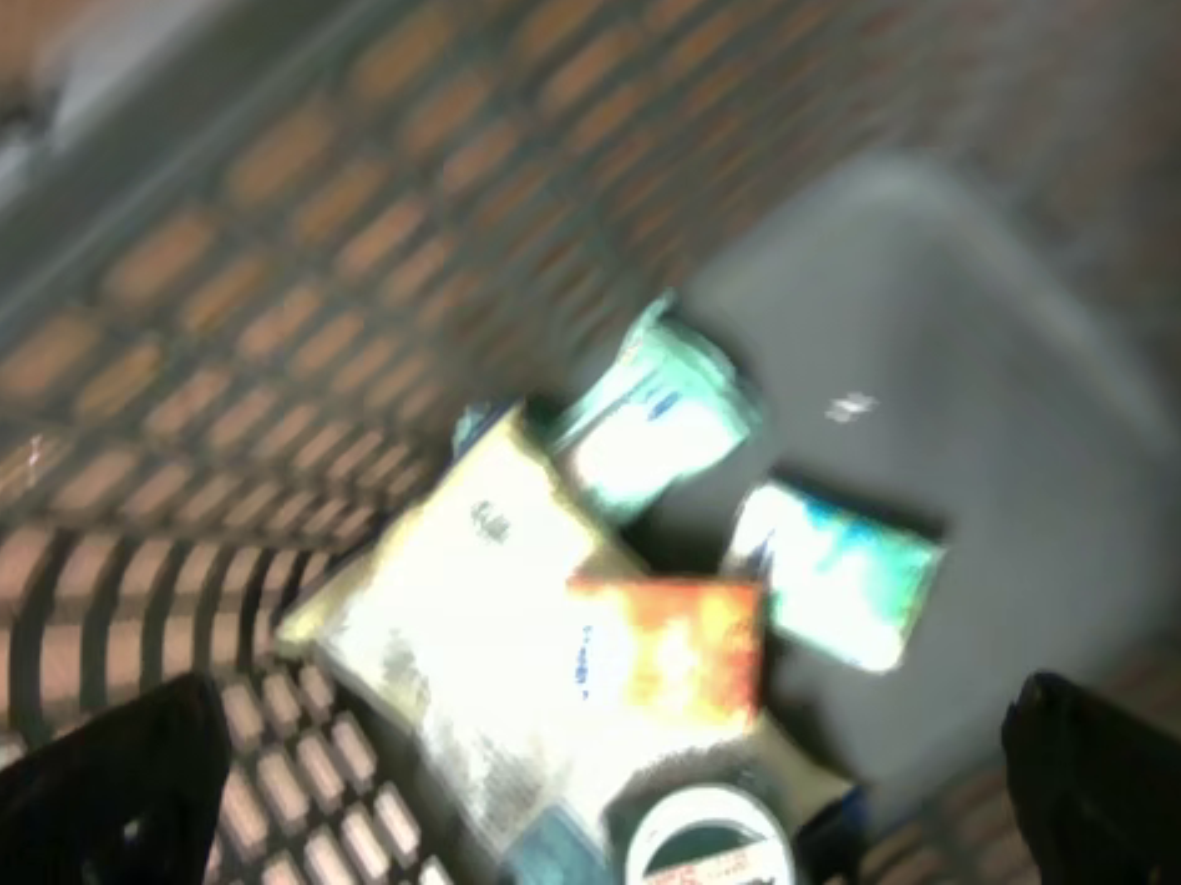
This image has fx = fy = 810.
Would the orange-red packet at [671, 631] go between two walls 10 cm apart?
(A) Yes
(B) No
(A) Yes
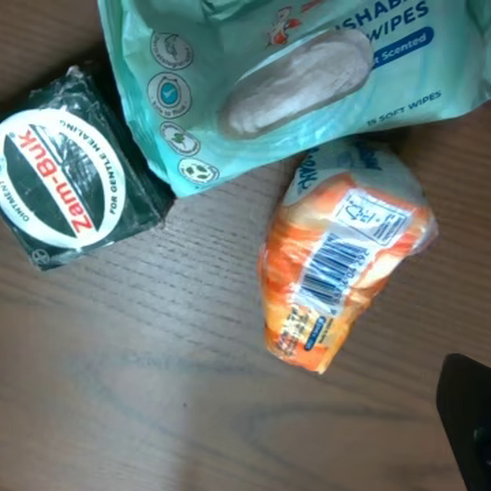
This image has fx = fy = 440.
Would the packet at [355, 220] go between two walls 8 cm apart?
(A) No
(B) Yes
(B) Yes
